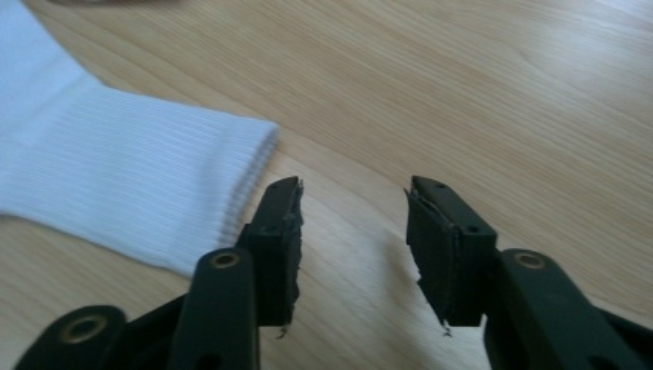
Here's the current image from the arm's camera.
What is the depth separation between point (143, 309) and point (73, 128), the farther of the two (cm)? 2.8 cm
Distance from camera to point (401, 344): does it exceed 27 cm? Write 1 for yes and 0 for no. 0
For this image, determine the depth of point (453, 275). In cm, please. 7.3 cm
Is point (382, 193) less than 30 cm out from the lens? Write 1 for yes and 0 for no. 1
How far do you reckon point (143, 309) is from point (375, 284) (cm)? 8.7 cm
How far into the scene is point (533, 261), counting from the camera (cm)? 6.8 cm
